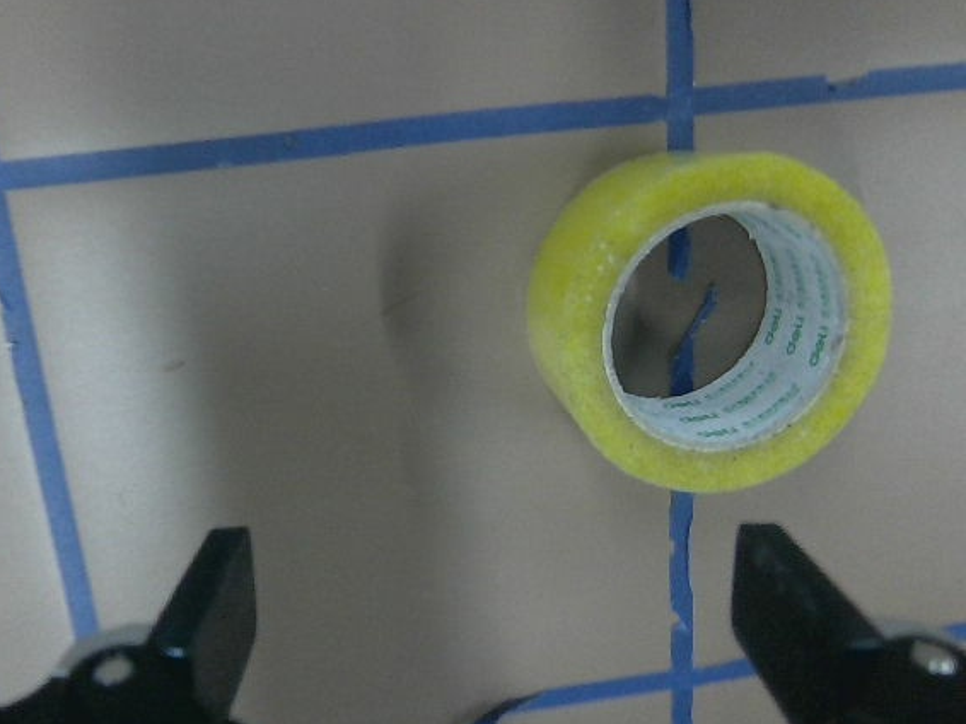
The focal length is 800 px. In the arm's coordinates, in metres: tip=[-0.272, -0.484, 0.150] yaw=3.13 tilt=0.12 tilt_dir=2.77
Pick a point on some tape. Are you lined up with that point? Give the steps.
Tape: pixel (748, 427)
Spot straight below the gripper: (429, 367)
Gap right in the picture: about 0.106 m
Gap up in the picture: about -0.016 m
Picture right, in the arm's axes = (cos(yaw), sin(yaw)) = (cos(3.13), sin(3.13)) = (-1.000, 0.012)
Picture up, in the arm's axes = (-sin(yaw), cos(yaw)) = (-0.012, -1.000)
Move = gap right * picture right + gap up * picture up = 0.106 * (-1.000, 0.012) + (-0.016) * (-0.012, -1.000) = (-0.106, 0.017) m
Goal = tip + move = (-0.272, -0.484) + (-0.106, 0.017) = (-0.378, -0.467) m
Length of the move = sqrt((-0.106)^2 + 0.017^2) = 0.107 m
Lined up (within 0.02 m)? 0.107 >= 0.02, so no
